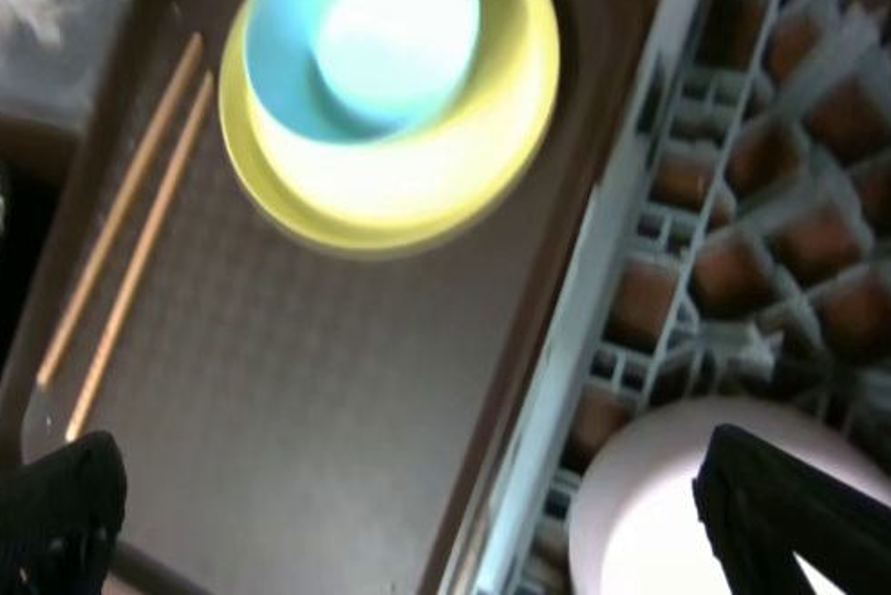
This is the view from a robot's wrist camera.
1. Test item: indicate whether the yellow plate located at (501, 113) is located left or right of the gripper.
I'm going with right.
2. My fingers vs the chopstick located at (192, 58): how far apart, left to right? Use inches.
Approximately 5.2 inches to the left.
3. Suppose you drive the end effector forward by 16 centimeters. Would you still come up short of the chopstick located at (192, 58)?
Yep
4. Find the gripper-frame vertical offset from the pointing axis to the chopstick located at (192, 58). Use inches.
Go 1.5 inches up.
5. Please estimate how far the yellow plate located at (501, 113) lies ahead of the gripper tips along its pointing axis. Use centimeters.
Approx. 23.7 centimeters.
